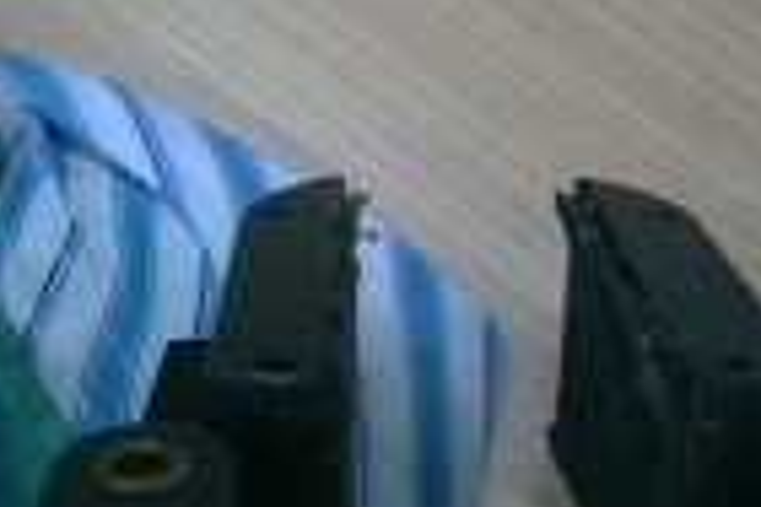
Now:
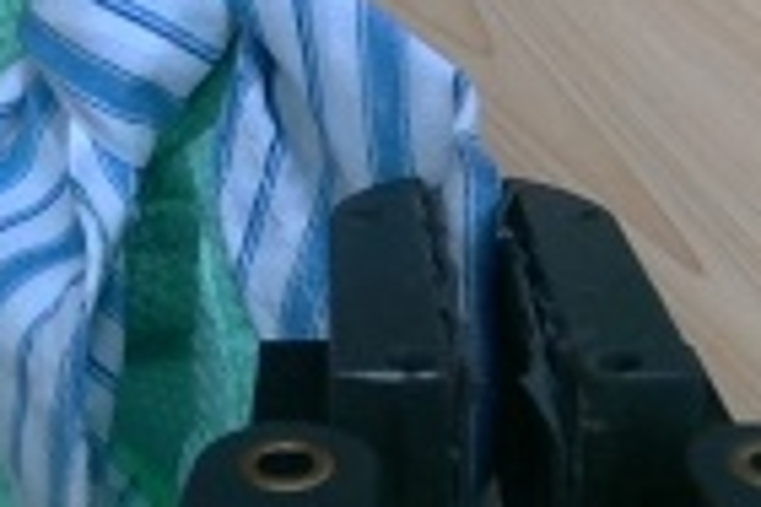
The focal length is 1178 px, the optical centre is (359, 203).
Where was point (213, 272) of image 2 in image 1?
moved
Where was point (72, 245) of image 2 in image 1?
moved
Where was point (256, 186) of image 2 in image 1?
moved
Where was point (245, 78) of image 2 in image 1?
moved
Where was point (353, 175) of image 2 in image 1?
moved
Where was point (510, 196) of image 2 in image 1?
on the gripper
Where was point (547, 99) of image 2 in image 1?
out of view
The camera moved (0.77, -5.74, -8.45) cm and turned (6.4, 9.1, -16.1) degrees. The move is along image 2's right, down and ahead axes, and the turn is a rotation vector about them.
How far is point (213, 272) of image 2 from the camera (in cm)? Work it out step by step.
Match in image 1: it moved, so can't triangulate
Estimated depth ≈ 10.0 cm
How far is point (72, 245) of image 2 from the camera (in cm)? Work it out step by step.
Match in image 1: it moved, so can't triangulate
Estimated depth ≈ 9.8 cm
